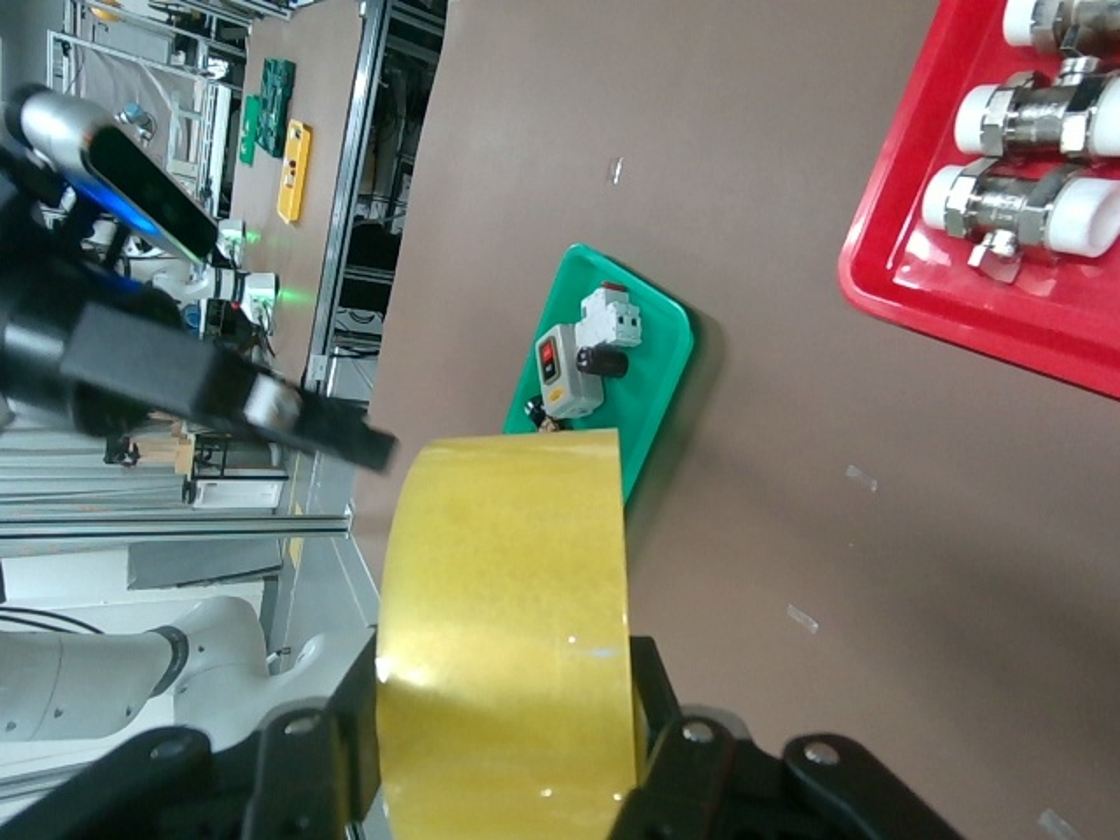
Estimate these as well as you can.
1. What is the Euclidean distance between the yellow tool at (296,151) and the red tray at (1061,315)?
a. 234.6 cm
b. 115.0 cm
a.
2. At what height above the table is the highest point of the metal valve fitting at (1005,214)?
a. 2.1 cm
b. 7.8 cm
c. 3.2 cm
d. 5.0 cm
d.
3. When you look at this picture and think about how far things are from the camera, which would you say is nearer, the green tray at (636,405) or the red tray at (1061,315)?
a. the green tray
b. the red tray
b.
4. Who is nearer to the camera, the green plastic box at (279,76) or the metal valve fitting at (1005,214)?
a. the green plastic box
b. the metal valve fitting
b.
